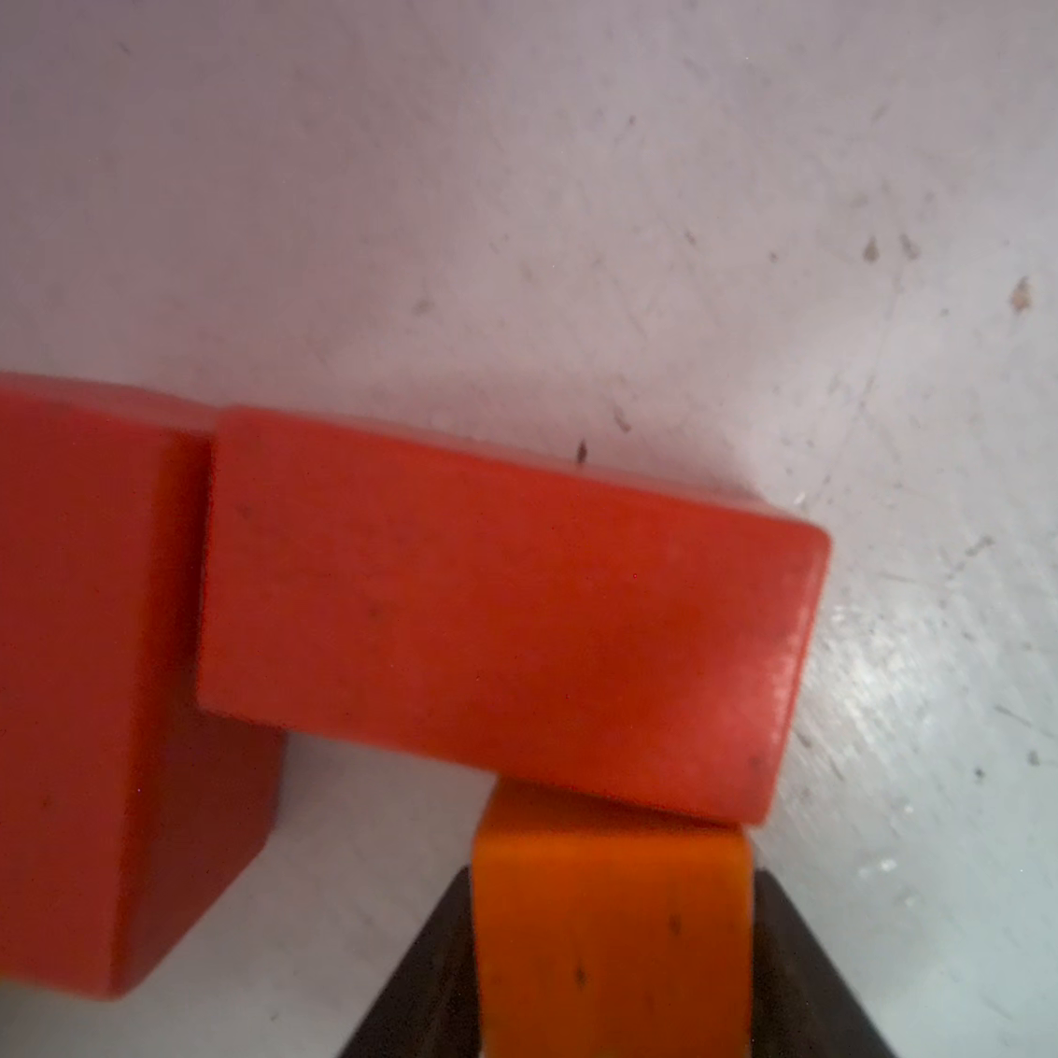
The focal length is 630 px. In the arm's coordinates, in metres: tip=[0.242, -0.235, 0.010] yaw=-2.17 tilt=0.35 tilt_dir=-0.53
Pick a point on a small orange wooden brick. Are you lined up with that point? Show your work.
Small orange wooden brick: pixel (613, 968)
Going straight down, the gripper lands at: (609, 905)
Offset right in the picture ≈ 0.001 m
Offset up in the picture ≈ 0.013 m (as if seen from straight overhead; perspective puts the point's pixel below the landing spot)
Picture right, in the arm's axes = (cos(yaw), sin(yaw)) = (cos(-2.17), sin(-2.17)) = (-0.564, -0.826)
Picture up, in the arm's axes = (-sin(yaw), cos(yaw)) = (0.826, -0.564)
Move = offset right × picture right + offset up × picture up = 0.001 × (-0.564, -0.826) + 0.013 × (0.826, -0.564) = (0.010, -0.008) m
Goal = tip + move = (0.242, -0.235) + (0.010, -0.008) = (0.252, -0.243) m
Length of the move = √(0.010² + (-0.008)²) = 0.013 m
Lined up (within 0.02 m)? 0.013 < 0.02, so yes
